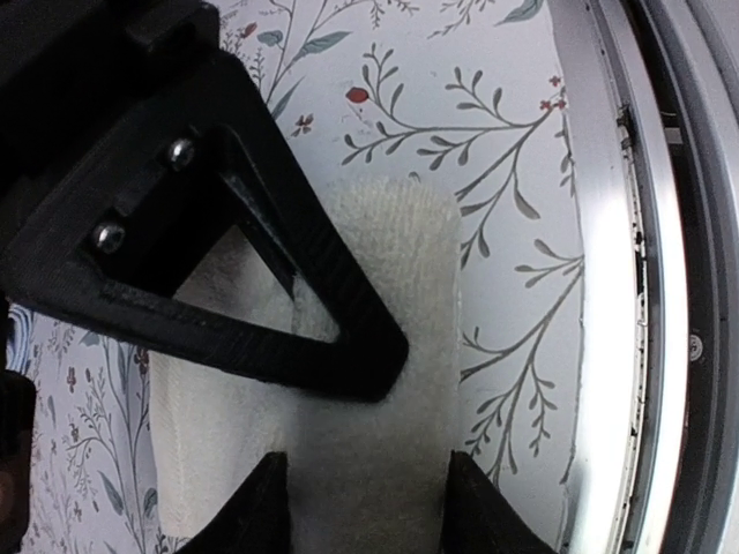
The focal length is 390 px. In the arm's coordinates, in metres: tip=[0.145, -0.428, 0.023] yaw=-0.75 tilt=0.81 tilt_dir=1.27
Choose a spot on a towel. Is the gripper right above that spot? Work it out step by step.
Towel: pixel (367, 462)
Where the gripper would land: (367, 470)
Error right in the image ≈ 0.000 m
Error up in the image ≈ 0.003 m
Image right, in the arm's axes = (cos(yaw), sin(yaw)) = (cos(-0.75), sin(-0.75)) = (0.732, -0.682)
Image up, in the arm's axes = (-sin(yaw), cos(yaw)) = (0.682, 0.732)
Move = error right × image right + error up × image up = 0.000 × (0.732, -0.682) + 0.003 × (0.682, 0.732) = (0.002, 0.002) m
Target = tip + move = (0.145, -0.428) + (0.002, 0.002) = (0.147, -0.426) m
Distance to move = √(0.002² + 0.002²) = 0.003 m
Lined up (within 0.02 m)? 0.003 < 0.02, so yes
